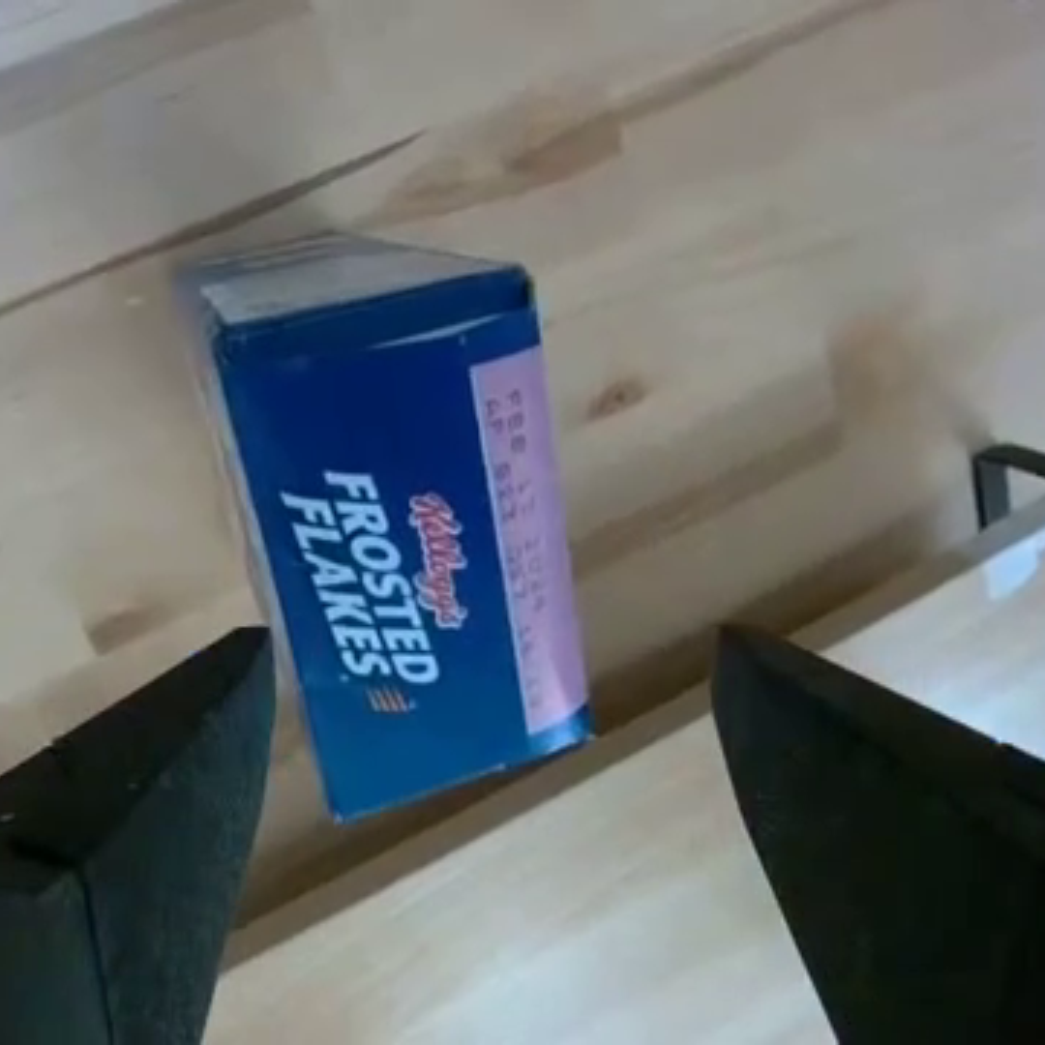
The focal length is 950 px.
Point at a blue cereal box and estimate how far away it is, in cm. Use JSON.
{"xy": [370, 335], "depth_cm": 11.2}
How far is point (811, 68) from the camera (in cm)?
24.7
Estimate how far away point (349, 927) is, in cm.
23.7
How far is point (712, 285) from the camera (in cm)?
25.9
